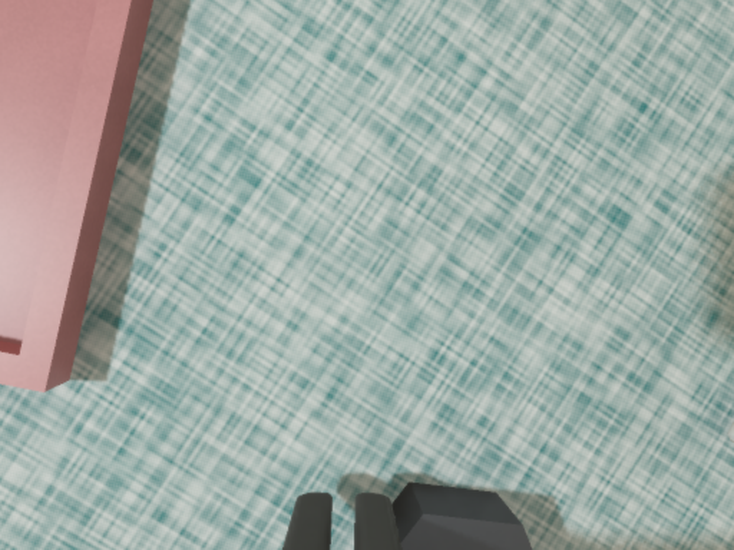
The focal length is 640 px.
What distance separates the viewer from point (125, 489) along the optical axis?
0.414ft

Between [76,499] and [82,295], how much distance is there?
4.0 cm

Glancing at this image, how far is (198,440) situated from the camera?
127mm

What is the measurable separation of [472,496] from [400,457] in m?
0.02

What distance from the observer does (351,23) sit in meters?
0.13

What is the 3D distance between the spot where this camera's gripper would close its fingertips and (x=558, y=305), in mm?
59

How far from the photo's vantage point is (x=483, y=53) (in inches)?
5.16

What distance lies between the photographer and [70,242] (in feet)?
0.37

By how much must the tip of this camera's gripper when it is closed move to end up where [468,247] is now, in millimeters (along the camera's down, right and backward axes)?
(-48, 25, -13)

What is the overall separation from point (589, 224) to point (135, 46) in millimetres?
97

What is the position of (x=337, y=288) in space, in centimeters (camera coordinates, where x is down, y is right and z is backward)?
(0.3, -0.6, -12.9)

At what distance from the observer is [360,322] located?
130mm

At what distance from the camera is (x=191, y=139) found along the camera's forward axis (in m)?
0.13

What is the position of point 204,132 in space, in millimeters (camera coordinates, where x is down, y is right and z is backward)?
(-28, -32, -126)

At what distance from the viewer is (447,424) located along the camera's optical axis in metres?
0.13

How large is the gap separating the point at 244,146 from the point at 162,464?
65 millimetres

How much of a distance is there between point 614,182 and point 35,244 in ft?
0.38

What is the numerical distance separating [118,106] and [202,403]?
5.9cm

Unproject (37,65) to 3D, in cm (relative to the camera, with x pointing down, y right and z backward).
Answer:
(-3.9, -6.2, -12.0)

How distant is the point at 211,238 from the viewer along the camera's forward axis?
0.416 feet

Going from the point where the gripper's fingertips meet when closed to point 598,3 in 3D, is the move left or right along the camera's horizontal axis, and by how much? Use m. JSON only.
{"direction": "right", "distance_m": 0.052}
